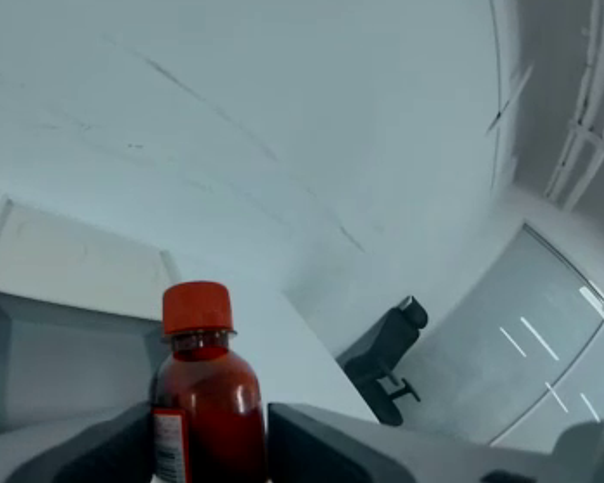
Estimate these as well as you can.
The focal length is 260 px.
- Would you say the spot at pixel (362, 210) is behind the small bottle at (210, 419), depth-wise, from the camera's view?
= yep
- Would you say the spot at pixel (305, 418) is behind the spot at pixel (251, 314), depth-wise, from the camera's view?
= nope
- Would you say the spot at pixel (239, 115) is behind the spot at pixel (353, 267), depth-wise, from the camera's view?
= nope
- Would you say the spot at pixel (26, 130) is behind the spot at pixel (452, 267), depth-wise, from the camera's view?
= nope
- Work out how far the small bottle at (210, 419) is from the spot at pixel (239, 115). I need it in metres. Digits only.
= 0.471
